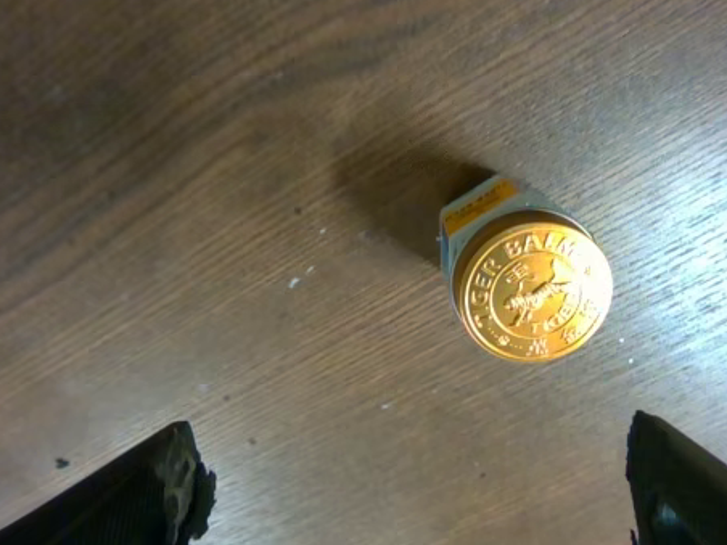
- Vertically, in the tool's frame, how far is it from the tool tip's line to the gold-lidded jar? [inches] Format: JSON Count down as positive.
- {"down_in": -0.7}
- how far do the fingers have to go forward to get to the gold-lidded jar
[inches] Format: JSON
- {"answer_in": 1.7}
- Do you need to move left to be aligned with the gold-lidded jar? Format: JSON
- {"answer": false}
